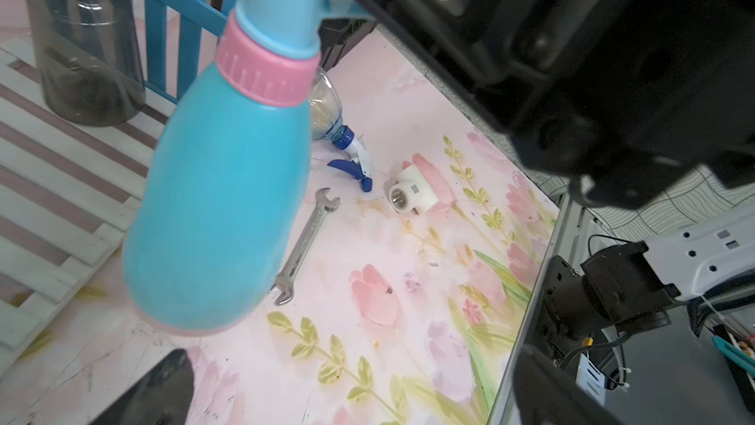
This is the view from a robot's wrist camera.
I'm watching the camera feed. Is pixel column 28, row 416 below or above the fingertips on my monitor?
below

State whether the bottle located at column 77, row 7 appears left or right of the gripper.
left

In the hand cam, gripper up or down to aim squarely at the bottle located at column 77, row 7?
up

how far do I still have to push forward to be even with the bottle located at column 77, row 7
~21.5 centimeters

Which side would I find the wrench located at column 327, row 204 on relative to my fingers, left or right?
left

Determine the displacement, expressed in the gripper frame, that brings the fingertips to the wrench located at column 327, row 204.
3.1 centimeters to the left, 12.8 centimeters down and 29.5 centimeters forward

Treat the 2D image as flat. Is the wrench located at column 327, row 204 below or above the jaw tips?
above

